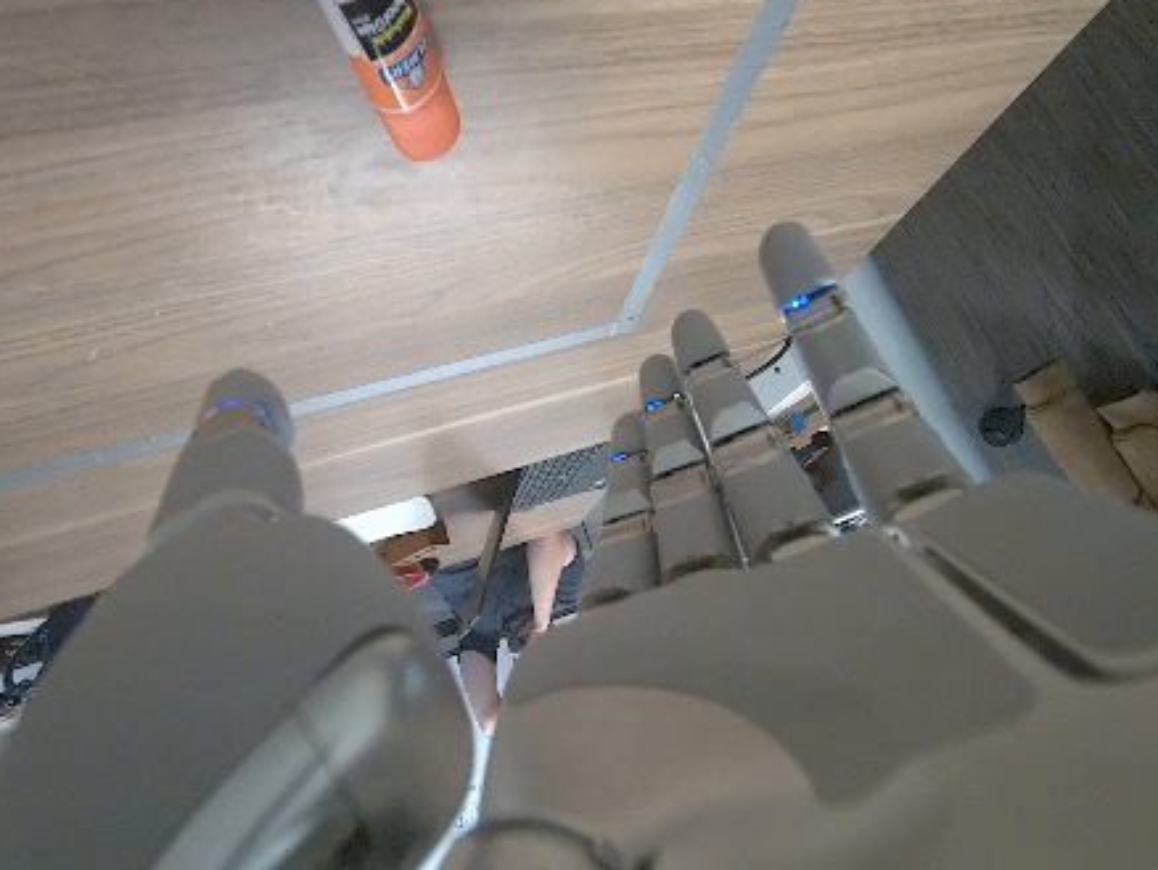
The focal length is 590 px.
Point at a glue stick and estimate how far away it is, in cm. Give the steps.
Position in the image: (408, 54)
Edges: (342, 45), (415, 8)
Span in pixels = √((415 - 342)² + (45 - 8)²) = 82 px
Actual span ≈ 2.4 cm
Depth = focal length · actual span / span in pixels = 590 · 2.4 / 82 = 17.3 cm
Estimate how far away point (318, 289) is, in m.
0.30
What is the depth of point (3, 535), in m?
0.42
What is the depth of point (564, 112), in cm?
25.7
